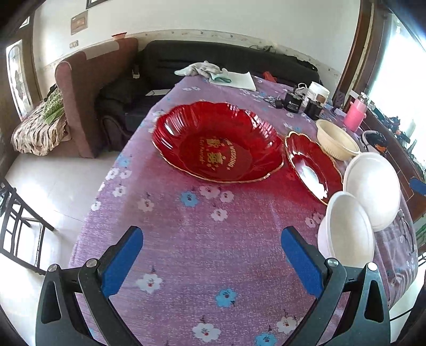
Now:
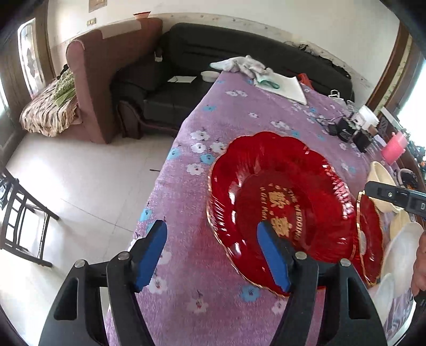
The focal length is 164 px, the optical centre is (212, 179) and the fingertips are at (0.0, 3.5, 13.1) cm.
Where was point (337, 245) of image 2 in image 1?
[264, 166]
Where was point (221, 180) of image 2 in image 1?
[166, 128]
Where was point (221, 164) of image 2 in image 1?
[165, 119]
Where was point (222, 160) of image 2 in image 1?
[166, 117]
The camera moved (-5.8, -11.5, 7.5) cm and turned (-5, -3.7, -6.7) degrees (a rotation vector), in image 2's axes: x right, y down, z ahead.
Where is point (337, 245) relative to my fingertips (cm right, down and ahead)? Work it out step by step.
Match in image 1: (264, 166)
Lens distortion: too large to triangulate
Estimated depth: about 14.0 cm
Right of the camera: about 14.8 cm
Down from the camera: about 7.8 cm
From the fingertips = (right, down, depth) - fingertips = (14.8, 7.8, 14.0) - (0.0, 3.5, 13.1) = (14.8, 4.3, 0.9) cm
Would the fingertips close on that exact spot? no
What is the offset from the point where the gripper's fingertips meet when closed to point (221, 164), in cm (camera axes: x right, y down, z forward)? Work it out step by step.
Match in image 1: (165, 119)
Lens distortion: too large to triangulate
Estimated depth: about 17.2 cm
Right of the camera = (x - centre x) * depth / focal length = (221 - 212) * 17.2 / 164 = 0.9 cm
Down from the camera = (y - centre y) * depth / focal length = (164 - 179) * 17.2 / 164 = -1.6 cm
From the fingertips = (right, down, depth) - fingertips = (0.9, -1.6, 17.2) - (0.0, 3.5, 13.1) = (0.9, -5.1, 4.1) cm
Would the fingertips close on that exact spot? no
